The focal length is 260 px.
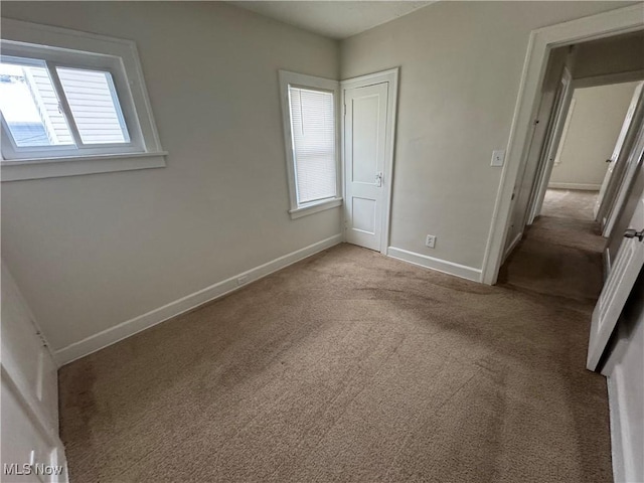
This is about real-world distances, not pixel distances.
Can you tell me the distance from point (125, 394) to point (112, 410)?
0.09 m

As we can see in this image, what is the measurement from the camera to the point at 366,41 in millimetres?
2723

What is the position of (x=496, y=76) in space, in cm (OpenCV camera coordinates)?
(142, -133, 209)

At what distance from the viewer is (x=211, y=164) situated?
2232 mm

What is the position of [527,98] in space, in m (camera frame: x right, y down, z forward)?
(1.59, -1.11, 1.98)

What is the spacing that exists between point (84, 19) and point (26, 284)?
163 centimetres

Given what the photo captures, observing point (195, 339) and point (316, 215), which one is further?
point (316, 215)

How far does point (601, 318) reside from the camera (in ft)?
5.34

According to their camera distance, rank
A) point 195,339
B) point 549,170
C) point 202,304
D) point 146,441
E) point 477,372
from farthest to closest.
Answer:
point 549,170
point 202,304
point 195,339
point 477,372
point 146,441

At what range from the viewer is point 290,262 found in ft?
10.3

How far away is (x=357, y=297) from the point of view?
2.46 m

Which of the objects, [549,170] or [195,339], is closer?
[195,339]

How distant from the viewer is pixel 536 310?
7.12 ft

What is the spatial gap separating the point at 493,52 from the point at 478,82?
0.20m

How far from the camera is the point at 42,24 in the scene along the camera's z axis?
1.41m

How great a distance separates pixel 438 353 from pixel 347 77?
9.79ft

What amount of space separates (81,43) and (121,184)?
82cm

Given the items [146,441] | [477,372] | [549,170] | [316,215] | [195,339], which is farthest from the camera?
[549,170]

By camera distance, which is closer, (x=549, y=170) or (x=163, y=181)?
(x=163, y=181)

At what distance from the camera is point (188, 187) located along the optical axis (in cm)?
214

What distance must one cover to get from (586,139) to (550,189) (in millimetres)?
1296

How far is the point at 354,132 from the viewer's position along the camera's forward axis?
3.14m

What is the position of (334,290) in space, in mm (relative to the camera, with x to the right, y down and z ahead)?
(126, 491, 2584)
